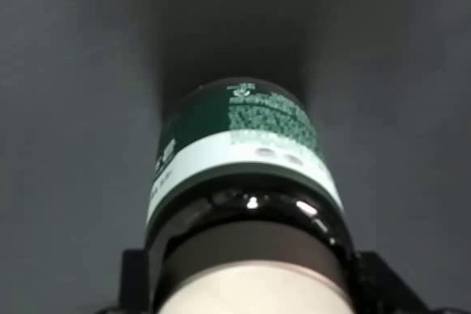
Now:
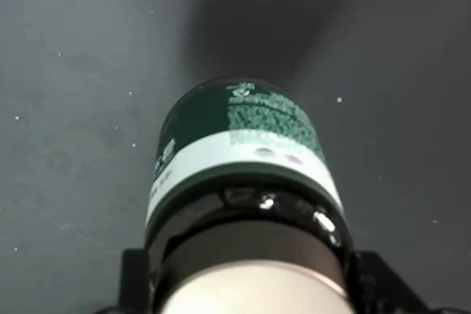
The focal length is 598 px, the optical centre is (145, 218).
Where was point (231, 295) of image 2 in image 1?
moved
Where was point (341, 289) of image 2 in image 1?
moved
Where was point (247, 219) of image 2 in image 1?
moved
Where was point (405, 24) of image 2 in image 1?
out of view
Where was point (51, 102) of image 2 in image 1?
out of view
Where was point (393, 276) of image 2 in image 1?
on the gripper
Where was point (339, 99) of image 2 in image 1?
out of view
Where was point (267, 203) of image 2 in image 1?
moved
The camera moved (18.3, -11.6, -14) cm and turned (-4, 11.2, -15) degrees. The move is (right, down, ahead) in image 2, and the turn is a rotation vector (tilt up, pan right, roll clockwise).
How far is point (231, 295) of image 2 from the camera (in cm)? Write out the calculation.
Same point in image 1: it moved, so can't triangulate
Estimated depth ≈ 14.0 cm
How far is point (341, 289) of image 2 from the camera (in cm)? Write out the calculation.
Same point in image 1: it moved, so can't triangulate
Estimated depth ≈ 13.9 cm
